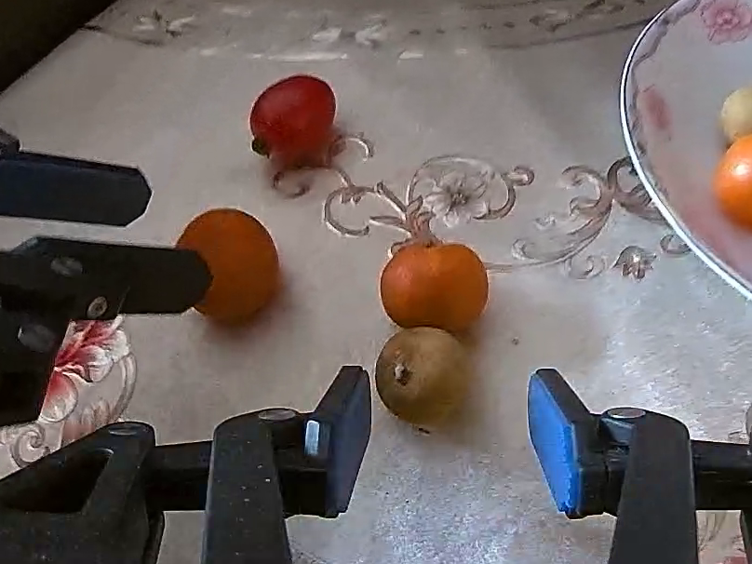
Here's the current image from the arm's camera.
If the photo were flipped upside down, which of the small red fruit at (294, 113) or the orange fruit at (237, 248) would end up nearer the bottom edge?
the small red fruit
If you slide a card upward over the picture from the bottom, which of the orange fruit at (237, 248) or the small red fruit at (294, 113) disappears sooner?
the orange fruit
